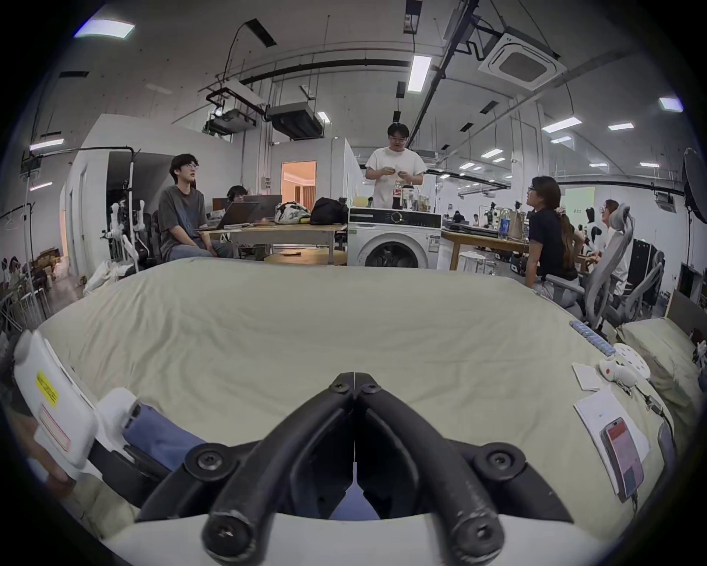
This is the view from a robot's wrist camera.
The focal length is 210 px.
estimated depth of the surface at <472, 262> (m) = 2.14
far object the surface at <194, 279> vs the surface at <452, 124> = surface at <452, 124>
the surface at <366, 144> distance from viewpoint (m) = 7.07
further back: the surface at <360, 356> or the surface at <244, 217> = surface at <244, 217>
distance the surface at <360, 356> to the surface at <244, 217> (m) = 1.29
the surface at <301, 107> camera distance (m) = 3.67
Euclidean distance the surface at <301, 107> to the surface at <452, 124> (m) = 6.12
